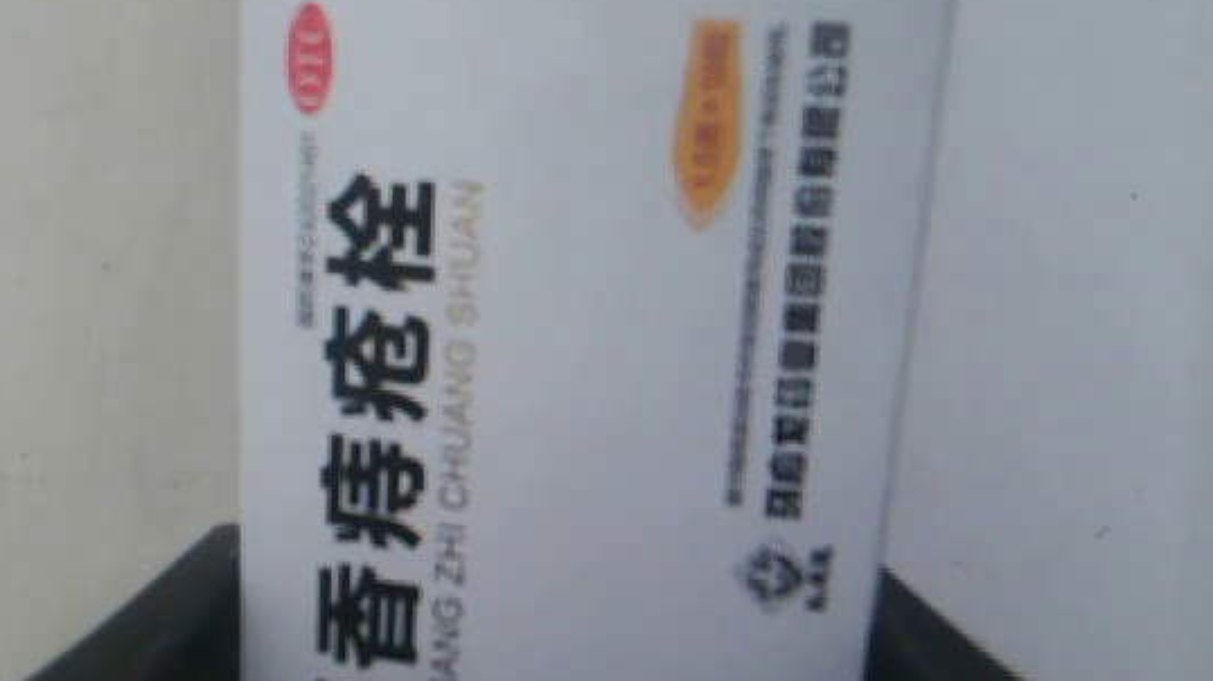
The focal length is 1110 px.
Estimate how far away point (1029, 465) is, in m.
0.240
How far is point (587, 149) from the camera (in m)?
0.090
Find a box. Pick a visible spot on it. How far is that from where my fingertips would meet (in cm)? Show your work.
Where the fingertips would meet: at (545, 609), depth: about 12.0 cm
Box: at (587, 161), depth: about 9.0 cm
Forward = object depth - fingertip depth = 9.0 - 12.0 = -3.0 cm
Right of the fingertips: about 0.3 cm
Down from the fingertips: about -4.4 cm
Distance = sqrt(forward^2 + right^2 + down^2) = sqrt((-3.0)^2 + 0.3^2 + (-4.4)^2) = 5.3 cm
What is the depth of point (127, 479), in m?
0.255
